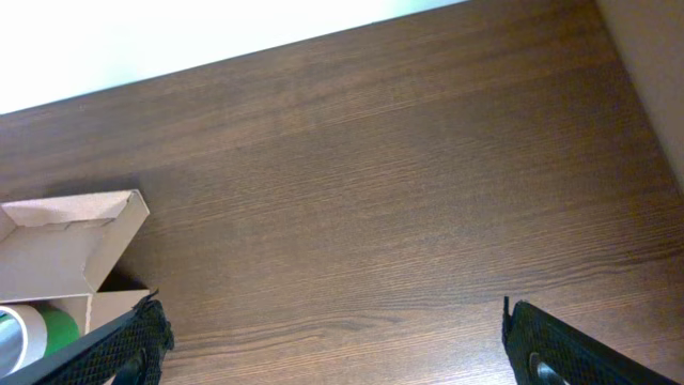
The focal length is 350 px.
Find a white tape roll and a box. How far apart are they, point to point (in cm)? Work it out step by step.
White tape roll: at (22, 324), depth ≈ 38.9 cm
Box: at (67, 234), depth ≈ 45.9 cm
Difference in the image plane ≈ 9.3 cm
Depth difference = 45.9 - 38.9 = 7.0 cm
Straight-line distance = sqrt(difference in the image plane^2 + depth difference^2) = sqrt(9.3^2 + 7.0^2) = 11.6 cm
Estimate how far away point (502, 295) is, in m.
0.423
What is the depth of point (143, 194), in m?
0.496
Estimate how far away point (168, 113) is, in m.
0.522
